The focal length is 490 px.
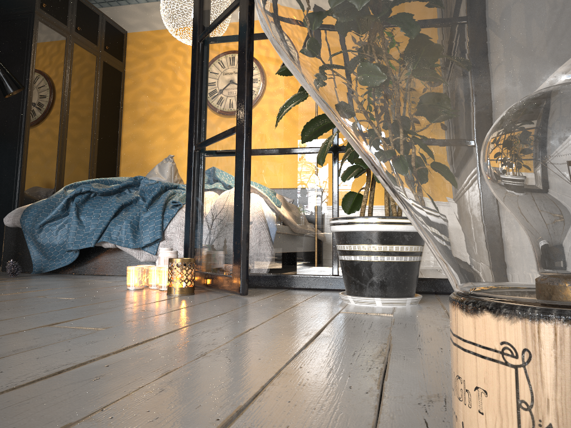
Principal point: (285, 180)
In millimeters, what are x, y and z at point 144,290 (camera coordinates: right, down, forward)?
(-602, 470, 2110)

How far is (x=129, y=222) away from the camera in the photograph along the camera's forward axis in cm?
290

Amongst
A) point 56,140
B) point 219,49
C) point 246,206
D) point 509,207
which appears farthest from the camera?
point 56,140

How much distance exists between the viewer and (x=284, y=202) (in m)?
2.29

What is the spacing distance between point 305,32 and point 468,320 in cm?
20

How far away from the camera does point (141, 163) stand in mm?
5469

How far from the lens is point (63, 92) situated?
181 inches

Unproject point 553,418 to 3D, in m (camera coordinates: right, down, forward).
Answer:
(0.13, 0.12, 0.25)

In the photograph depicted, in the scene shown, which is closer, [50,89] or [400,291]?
[400,291]

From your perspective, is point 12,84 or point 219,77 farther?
point 12,84

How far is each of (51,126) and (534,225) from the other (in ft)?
15.7

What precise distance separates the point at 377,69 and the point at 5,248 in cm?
352

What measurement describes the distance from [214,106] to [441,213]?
2.01 metres

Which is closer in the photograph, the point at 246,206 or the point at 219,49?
the point at 246,206

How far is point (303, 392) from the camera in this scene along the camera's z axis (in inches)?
25.9

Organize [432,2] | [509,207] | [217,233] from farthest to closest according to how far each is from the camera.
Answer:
1. [217,233]
2. [509,207]
3. [432,2]

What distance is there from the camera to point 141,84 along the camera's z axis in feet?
18.4

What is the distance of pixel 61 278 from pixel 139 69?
3.45 m

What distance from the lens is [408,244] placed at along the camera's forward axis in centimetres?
164

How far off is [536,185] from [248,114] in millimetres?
1723

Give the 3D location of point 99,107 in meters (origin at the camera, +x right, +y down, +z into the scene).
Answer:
(-1.94, -0.76, 5.15)

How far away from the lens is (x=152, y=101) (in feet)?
18.2

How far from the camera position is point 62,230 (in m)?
2.99
